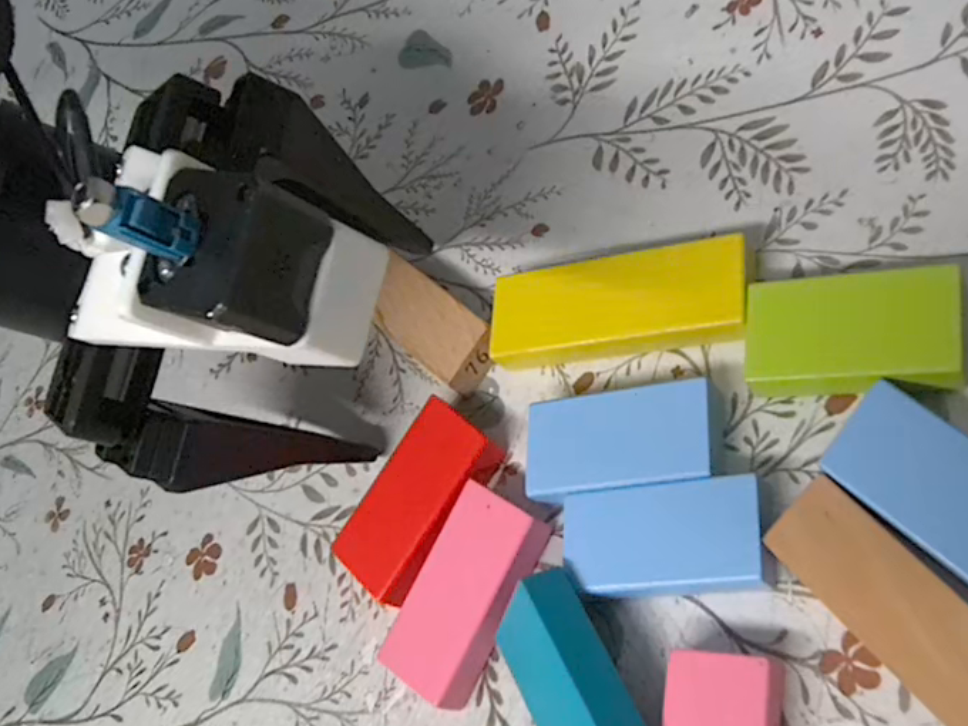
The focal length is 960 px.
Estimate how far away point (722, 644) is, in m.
0.271
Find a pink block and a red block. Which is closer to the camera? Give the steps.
Pink block: at (721, 715), depth ≈ 25.0 cm
Red block: at (446, 454), depth ≈ 31.8 cm
Comparison: 25.0 < 31.8
Closer to the camera: pink block
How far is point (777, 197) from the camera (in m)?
0.313
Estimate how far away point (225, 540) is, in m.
0.366
